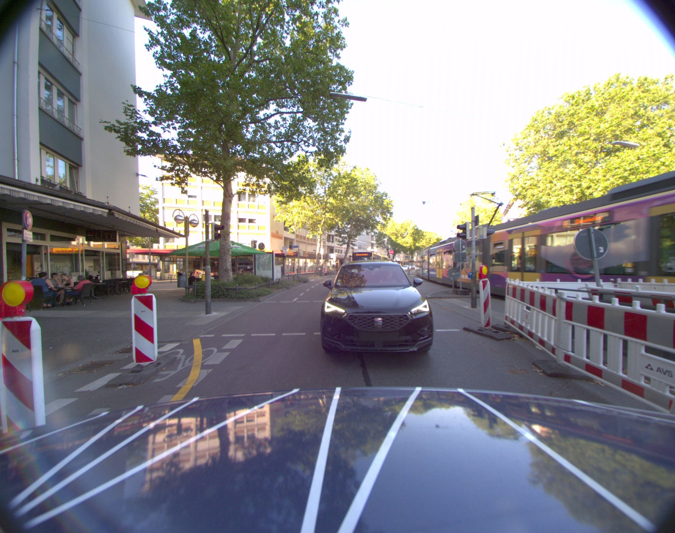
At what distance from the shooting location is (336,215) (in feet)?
91.7

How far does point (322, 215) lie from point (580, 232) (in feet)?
90.4

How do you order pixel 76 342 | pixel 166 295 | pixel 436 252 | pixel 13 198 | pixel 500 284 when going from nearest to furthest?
1. pixel 76 342
2. pixel 13 198
3. pixel 500 284
4. pixel 166 295
5. pixel 436 252

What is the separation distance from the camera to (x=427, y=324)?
3.46m

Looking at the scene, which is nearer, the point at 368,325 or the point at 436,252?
the point at 368,325

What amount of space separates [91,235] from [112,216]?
4769 mm

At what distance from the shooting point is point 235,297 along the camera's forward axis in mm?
10244

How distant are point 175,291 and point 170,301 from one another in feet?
17.1

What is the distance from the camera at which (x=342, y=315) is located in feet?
11.6

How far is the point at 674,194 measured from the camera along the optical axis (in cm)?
472

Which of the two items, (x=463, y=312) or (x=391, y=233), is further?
(x=391, y=233)

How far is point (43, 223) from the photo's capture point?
9.50 meters

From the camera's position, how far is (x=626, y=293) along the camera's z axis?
15.9 feet

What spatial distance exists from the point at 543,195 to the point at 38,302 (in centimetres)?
4318

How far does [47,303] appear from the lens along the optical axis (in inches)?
329

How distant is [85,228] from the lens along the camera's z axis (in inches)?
467

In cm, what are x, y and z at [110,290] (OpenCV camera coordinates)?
(-1145, 108, 1187)

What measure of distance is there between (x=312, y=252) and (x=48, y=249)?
38944 mm

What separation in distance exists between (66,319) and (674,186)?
15.7m

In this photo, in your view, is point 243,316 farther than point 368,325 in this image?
Yes

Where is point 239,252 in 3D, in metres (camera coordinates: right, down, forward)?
(-5.71, -0.94, 13.70)

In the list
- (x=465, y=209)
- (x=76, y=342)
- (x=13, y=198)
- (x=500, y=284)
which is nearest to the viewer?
(x=76, y=342)

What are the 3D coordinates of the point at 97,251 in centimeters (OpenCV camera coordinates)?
(-1307, -95, 1281)
